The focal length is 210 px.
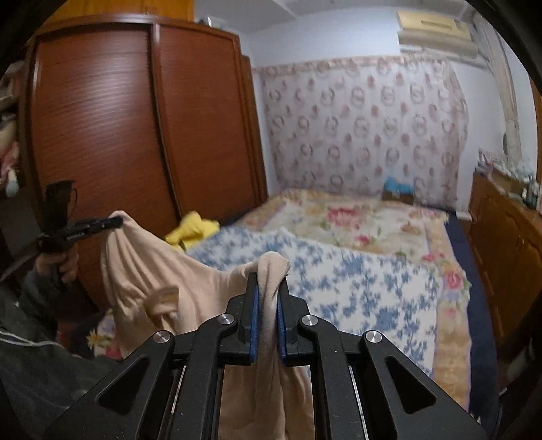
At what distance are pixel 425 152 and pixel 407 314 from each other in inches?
77.21

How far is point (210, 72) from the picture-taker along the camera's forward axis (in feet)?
3.403

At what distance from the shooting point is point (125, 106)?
0.709 metres

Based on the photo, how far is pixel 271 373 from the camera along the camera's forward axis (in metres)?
0.086

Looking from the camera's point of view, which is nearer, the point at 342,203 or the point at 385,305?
the point at 385,305

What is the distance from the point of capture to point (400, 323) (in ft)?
0.951

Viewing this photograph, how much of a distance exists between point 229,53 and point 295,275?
1524mm

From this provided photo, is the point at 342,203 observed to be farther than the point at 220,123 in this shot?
Yes

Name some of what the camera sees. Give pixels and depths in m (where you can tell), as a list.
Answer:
- garment (152, 270)
- bed (356, 277): 0.427 m

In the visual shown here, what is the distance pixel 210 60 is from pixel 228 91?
269 mm

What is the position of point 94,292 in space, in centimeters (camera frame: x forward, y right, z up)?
(70.3, -80.7, -32.1)

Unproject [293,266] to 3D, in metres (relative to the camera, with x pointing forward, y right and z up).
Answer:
(0.498, 0.069, -0.101)

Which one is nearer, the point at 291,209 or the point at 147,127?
the point at 147,127

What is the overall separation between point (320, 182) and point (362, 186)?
0.491 metres

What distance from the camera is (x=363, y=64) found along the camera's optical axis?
4.709 feet

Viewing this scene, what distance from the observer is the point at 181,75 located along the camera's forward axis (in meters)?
0.879

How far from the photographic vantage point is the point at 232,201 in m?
1.423

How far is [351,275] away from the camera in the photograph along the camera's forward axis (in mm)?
433
